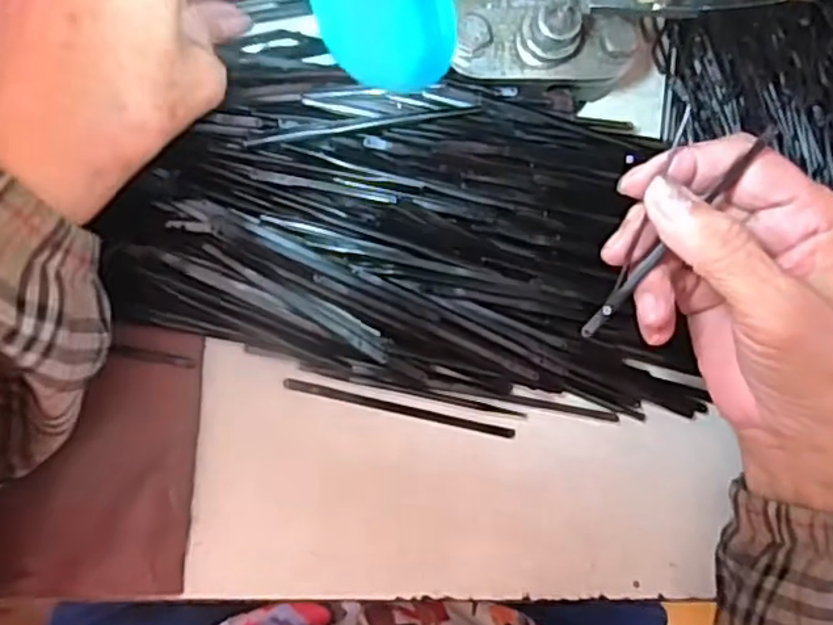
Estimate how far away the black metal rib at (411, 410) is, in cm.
31.9
